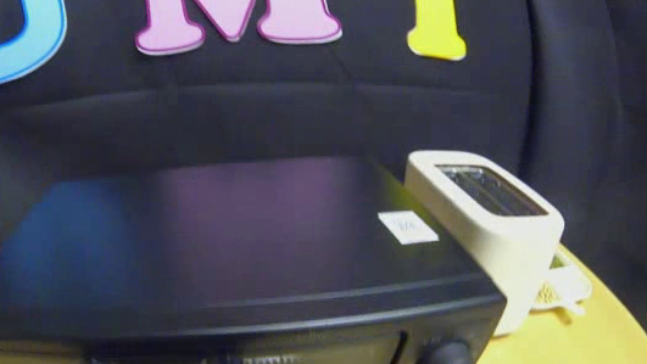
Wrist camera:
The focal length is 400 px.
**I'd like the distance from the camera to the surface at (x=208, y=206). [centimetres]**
about 27.9 cm

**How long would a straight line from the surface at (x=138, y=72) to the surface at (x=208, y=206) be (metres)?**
about 0.464 m

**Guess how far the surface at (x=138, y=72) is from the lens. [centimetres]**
about 61.0 cm

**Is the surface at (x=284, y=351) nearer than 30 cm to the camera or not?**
yes

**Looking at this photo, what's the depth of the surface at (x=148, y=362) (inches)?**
about 6.0 in

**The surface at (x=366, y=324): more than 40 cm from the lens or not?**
no

